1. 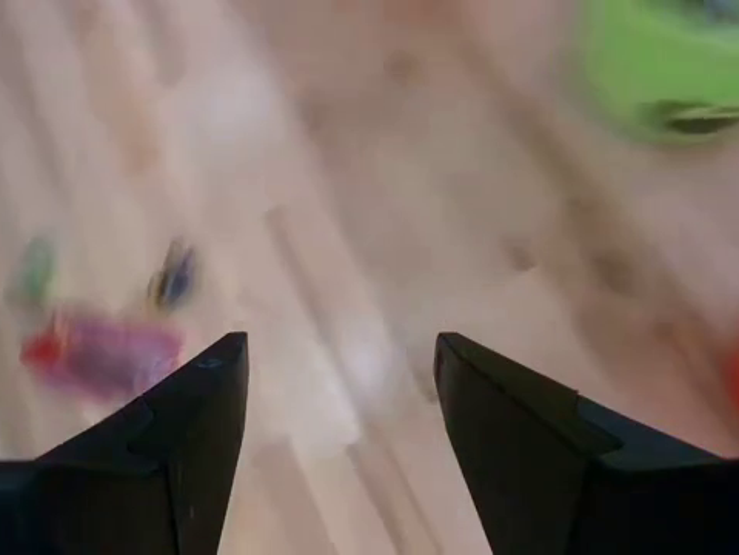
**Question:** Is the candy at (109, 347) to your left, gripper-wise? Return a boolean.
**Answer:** true

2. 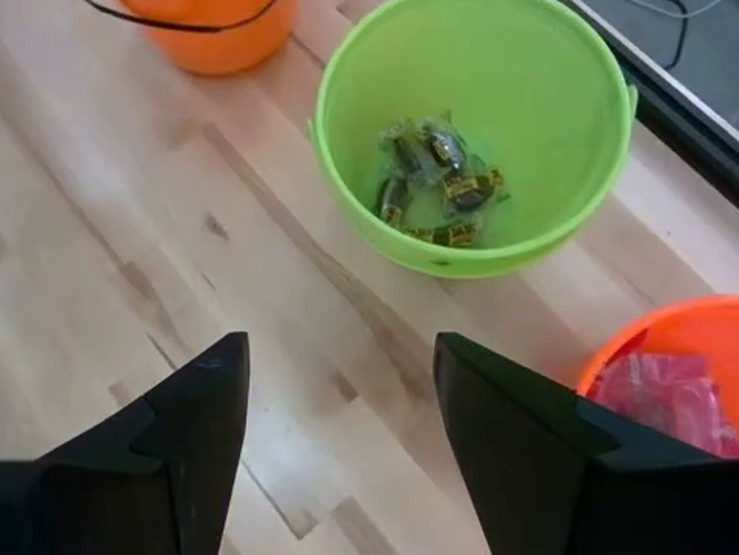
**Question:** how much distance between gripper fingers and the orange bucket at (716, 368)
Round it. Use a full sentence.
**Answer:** The gap between the jaw tips and the orange bucket at (716, 368) is about 26 centimeters.

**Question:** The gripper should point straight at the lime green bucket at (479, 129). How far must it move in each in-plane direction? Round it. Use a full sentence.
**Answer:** The planar move that aligns the end effector with the lime green bucket at (479, 129) is 11 centimeters right and 3 centimeters up.

